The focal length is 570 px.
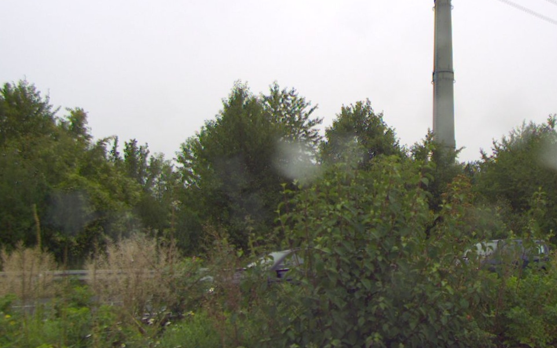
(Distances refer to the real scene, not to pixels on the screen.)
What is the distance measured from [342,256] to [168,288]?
1370mm

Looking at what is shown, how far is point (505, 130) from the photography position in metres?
43.1

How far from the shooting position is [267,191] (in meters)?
26.1

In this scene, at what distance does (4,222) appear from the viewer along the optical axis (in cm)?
2127

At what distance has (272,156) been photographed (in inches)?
1036

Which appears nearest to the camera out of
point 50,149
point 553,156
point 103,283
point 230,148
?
point 103,283

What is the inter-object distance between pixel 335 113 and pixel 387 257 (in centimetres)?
3783

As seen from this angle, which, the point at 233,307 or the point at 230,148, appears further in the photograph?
the point at 230,148

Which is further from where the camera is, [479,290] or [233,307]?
[233,307]

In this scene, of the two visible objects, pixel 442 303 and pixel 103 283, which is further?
pixel 103 283

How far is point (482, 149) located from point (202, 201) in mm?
24822

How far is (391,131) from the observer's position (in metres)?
39.9

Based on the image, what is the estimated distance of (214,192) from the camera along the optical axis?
25892 millimetres

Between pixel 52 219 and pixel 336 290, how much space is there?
68.3 ft

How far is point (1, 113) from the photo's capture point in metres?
28.8

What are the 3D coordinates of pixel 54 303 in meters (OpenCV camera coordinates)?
(-1.51, 0.84, 3.91)

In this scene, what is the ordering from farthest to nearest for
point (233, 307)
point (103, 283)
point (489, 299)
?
point (233, 307) > point (103, 283) > point (489, 299)

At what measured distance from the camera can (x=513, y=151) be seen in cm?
4253

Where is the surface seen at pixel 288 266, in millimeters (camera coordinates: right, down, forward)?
(57, 499, 3156)

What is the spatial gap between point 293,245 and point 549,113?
37.8 meters

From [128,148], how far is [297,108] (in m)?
11.3

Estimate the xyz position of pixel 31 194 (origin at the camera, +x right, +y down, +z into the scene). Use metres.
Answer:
(-8.96, 0.76, 21.54)

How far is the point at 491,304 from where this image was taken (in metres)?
3.51
